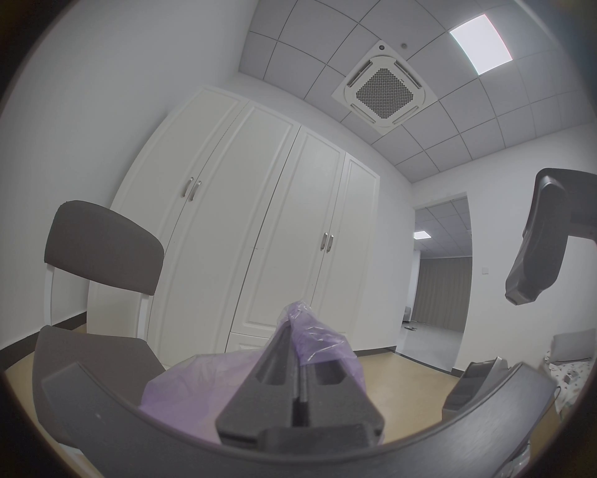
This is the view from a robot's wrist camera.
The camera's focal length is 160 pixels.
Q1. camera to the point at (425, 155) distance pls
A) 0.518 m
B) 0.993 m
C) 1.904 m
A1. C)

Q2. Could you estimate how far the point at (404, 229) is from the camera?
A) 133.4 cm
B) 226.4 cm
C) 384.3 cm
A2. B)

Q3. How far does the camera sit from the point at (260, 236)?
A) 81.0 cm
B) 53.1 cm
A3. A)

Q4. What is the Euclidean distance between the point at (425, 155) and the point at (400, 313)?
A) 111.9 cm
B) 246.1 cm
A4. B)

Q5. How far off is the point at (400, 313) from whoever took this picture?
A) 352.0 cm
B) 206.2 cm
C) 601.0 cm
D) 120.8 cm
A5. B)

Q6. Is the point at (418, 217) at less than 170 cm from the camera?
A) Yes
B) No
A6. B)

